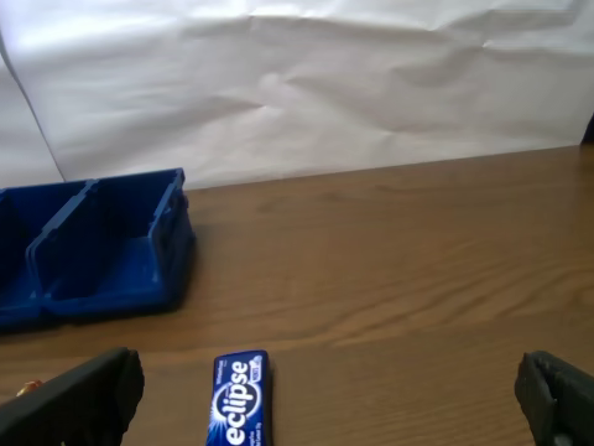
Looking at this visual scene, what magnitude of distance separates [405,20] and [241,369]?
46.9 cm

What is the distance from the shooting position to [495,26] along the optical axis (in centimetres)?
52.6

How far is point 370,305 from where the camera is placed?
1.181 feet

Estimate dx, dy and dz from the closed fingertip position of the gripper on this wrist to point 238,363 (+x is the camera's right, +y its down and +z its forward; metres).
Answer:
(-0.050, 0.068, 0.191)

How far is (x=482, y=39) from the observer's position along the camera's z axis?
53.4cm

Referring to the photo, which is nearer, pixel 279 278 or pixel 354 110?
pixel 279 278

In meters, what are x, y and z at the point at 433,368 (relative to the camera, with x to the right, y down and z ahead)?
(0.102, 0.108, 0.291)

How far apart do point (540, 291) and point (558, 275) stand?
3.4 cm

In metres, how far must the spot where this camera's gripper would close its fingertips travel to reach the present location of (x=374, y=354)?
0.229

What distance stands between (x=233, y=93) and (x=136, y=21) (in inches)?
5.35

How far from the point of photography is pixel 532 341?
0.300m

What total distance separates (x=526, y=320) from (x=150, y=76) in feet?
1.672

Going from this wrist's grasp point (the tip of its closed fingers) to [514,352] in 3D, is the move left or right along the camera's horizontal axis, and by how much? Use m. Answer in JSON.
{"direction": "right", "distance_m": 0.156}

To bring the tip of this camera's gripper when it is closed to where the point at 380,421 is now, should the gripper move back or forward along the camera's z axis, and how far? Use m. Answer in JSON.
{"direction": "forward", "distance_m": 0.163}

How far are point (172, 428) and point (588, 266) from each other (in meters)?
0.388

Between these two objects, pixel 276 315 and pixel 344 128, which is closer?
pixel 276 315

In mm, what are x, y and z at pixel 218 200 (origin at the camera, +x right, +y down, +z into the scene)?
(-109, -32, 585)

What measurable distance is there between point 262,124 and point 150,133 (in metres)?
0.153

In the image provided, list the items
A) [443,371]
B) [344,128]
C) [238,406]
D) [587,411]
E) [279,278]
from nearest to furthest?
[587,411]
[238,406]
[443,371]
[279,278]
[344,128]

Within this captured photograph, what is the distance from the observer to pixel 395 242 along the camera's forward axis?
0.443 m

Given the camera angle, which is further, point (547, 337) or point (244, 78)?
point (244, 78)

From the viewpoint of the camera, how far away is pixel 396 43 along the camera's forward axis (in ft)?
1.744

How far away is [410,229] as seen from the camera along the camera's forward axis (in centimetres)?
46.0

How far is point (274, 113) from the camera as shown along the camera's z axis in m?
0.570

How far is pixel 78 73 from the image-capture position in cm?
52.9

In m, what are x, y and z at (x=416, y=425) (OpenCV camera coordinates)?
(0.078, 0.132, 0.255)

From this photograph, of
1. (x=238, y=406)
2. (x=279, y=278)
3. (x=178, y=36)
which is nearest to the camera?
(x=238, y=406)
